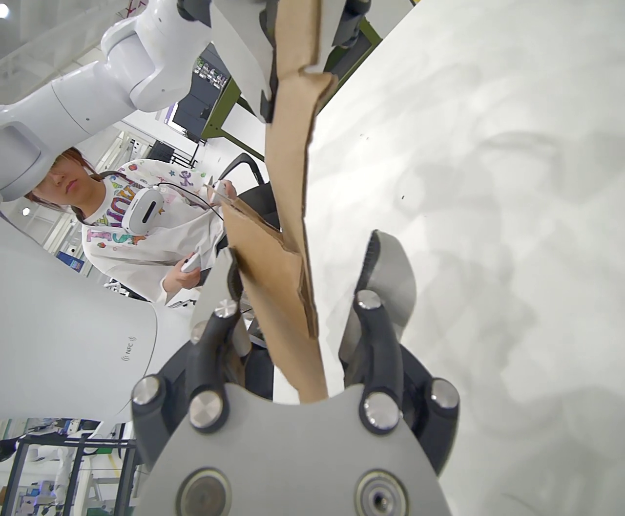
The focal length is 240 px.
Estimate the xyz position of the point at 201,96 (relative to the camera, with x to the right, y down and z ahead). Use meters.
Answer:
(-1.657, -2.391, 3.641)

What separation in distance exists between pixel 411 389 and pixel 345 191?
13.48 inches

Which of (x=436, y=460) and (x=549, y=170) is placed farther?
(x=549, y=170)

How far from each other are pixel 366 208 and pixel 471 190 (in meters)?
0.14

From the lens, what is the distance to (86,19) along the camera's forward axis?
4048mm

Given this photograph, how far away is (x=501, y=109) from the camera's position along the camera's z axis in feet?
0.71

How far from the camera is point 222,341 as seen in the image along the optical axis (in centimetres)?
7.5

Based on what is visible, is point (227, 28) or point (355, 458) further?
point (227, 28)

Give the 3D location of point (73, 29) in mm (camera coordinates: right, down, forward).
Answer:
(-4510, -4222, 3905)

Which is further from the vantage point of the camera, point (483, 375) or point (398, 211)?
point (398, 211)

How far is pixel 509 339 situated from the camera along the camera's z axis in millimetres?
163

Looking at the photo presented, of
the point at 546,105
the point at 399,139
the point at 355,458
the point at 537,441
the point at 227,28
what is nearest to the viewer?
the point at 355,458

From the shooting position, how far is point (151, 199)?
716mm

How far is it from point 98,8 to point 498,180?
25.090 ft

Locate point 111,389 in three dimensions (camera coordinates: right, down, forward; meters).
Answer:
(-0.302, 0.223, 0.340)

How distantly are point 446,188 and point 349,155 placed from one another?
0.658 ft

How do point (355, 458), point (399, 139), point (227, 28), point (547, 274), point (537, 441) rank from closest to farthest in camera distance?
point (355, 458), point (227, 28), point (537, 441), point (547, 274), point (399, 139)

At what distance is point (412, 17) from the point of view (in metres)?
0.37

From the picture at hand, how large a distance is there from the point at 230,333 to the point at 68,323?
0.39 meters

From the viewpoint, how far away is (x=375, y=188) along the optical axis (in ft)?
1.08

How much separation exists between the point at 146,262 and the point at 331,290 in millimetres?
703

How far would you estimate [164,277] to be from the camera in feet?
2.58

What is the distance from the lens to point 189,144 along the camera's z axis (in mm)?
4701
